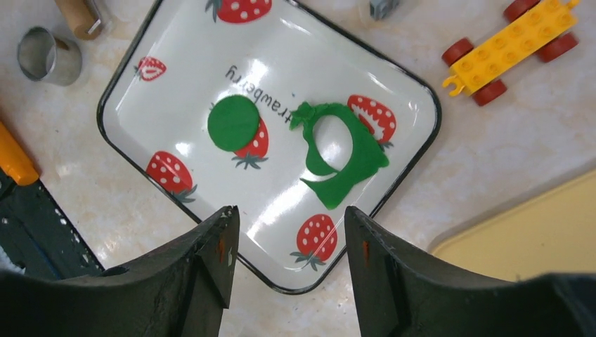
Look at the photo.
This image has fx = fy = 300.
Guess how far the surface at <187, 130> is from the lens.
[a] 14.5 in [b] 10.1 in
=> a
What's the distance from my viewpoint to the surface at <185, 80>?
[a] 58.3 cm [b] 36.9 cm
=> b
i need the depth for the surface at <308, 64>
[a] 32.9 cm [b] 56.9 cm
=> a
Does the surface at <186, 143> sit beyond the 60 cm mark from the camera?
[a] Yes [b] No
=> b
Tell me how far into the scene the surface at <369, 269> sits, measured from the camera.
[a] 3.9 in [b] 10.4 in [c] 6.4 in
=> a
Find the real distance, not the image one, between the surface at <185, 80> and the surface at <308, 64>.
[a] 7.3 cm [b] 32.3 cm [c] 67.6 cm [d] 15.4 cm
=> d
